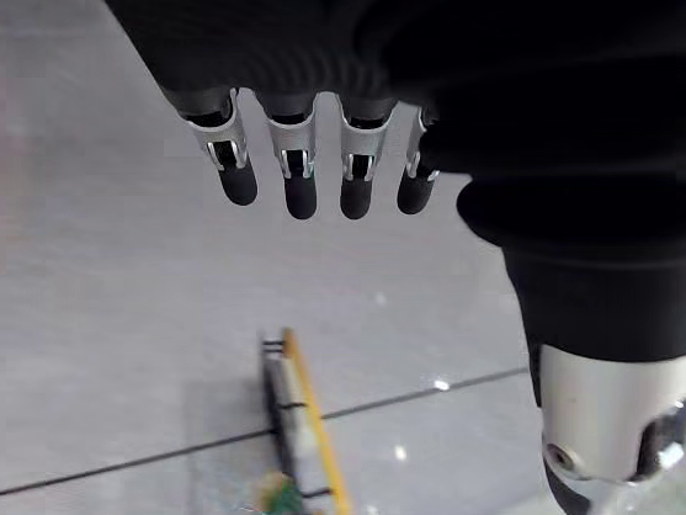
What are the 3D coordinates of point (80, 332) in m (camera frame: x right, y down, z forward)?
(-0.419, 0.120, 0.630)

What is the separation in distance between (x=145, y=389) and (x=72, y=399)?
8.9 centimetres

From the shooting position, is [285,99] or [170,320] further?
[170,320]

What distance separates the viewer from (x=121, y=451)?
491 mm

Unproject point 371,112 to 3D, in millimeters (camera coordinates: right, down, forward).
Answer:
(12, -57, 149)

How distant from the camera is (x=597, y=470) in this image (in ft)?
0.26

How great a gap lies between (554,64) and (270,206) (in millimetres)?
1016

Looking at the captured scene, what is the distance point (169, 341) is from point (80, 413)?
0.490ft

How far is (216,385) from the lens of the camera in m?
0.58

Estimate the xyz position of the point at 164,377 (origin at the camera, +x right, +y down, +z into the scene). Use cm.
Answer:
(-26.8, 18.2, 58.3)

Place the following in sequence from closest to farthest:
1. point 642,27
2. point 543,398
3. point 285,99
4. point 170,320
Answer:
point 642,27 < point 543,398 < point 285,99 < point 170,320

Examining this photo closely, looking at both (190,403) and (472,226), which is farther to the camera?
(190,403)

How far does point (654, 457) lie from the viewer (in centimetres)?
7.4

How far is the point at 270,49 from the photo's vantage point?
6.0cm

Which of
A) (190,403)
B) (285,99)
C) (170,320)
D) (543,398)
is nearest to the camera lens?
(543,398)

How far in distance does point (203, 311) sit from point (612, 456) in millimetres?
704

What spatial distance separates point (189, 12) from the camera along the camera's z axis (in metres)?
0.06

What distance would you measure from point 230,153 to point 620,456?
0.15m

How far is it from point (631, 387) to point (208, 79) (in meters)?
0.10

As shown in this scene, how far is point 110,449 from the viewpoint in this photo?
490 millimetres

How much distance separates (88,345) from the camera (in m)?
0.61

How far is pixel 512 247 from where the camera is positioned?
52mm

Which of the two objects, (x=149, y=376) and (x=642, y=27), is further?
(x=149, y=376)
